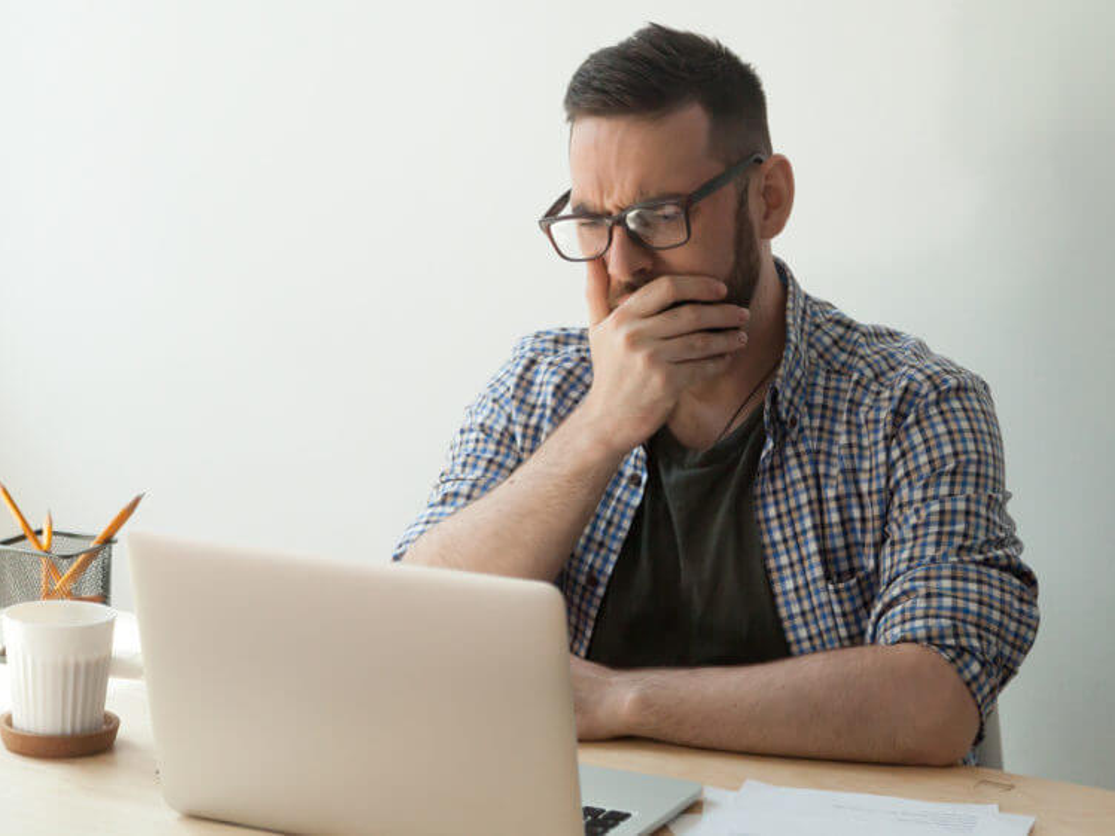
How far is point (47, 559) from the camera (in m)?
1.51
